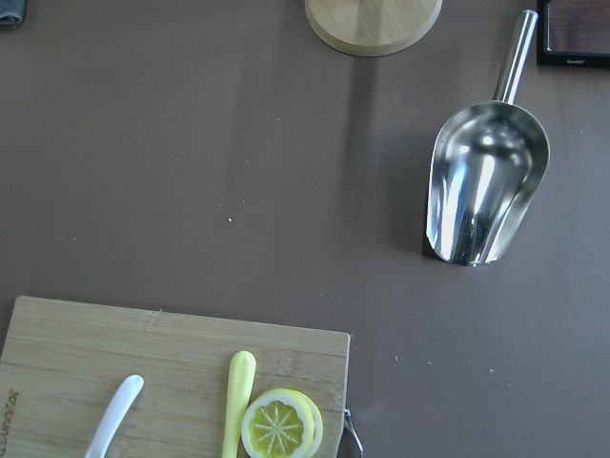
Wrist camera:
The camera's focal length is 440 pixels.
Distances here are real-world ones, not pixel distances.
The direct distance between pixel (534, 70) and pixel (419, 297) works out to 26.5 centimeters.
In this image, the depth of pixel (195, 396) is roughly 38.9 centimeters.
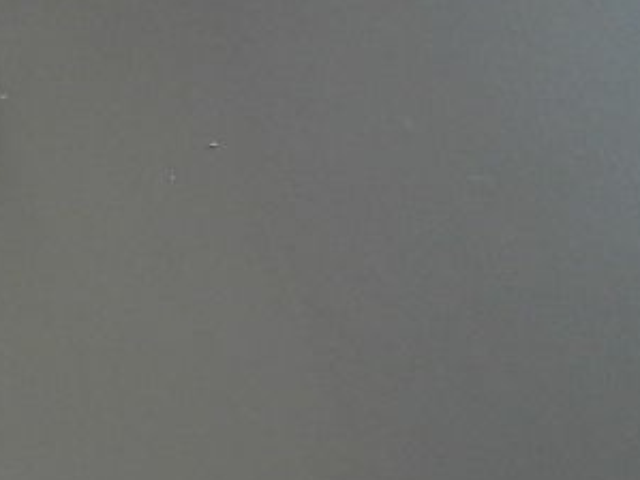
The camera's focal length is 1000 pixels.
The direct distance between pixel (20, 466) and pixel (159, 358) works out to 7.3 centimeters.
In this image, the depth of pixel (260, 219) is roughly 42.1 centimeters.
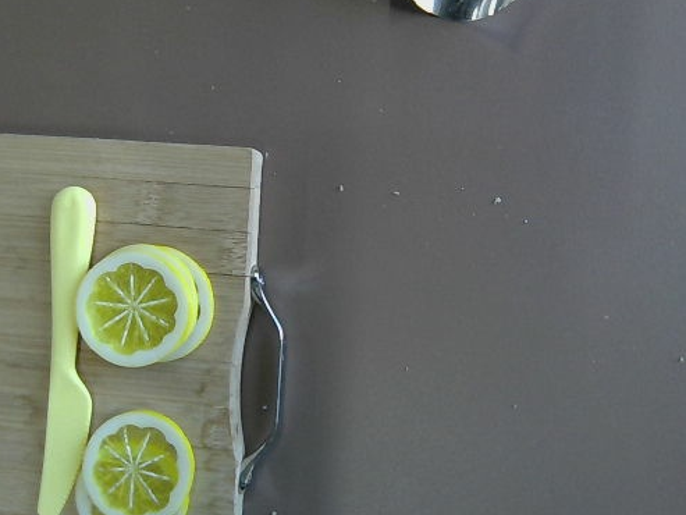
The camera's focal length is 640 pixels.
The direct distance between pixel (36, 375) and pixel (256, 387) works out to 11.5 centimeters.
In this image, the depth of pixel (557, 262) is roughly 32.6 centimeters.
